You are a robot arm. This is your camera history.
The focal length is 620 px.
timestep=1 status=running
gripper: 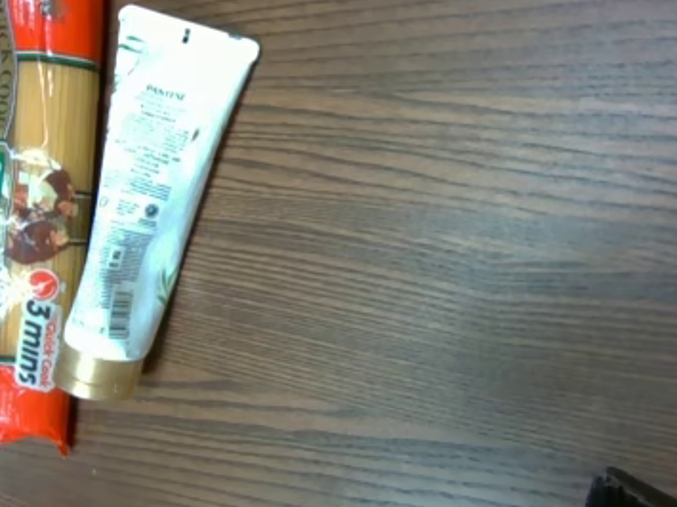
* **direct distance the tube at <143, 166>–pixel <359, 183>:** 11 cm
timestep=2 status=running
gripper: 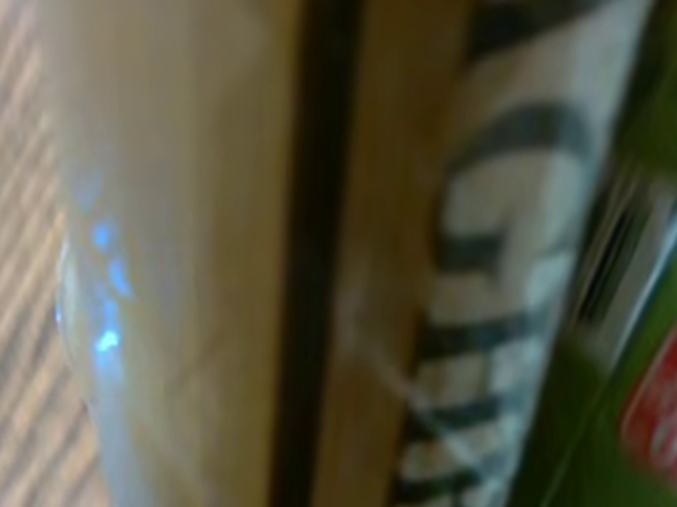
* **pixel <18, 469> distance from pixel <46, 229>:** 7 cm
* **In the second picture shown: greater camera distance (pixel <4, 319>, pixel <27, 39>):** pixel <4, 319>
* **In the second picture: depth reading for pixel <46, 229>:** 13 cm
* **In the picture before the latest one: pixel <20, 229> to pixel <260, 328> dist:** 15 cm
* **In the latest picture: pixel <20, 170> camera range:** 12 cm
